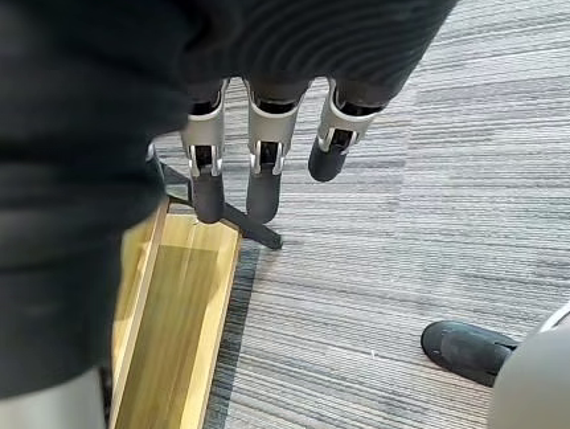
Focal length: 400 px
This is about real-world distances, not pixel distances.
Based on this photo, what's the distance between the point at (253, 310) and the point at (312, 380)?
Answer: roughly 14.7 centimeters
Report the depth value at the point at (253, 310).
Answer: Somewhere near 66.7 centimeters.
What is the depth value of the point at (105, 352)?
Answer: Estimated at 5.7 centimeters.
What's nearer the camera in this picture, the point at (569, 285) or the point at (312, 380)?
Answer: It looks like the point at (569, 285) is nearer.
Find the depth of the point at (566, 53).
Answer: Roughly 57.6 centimeters.
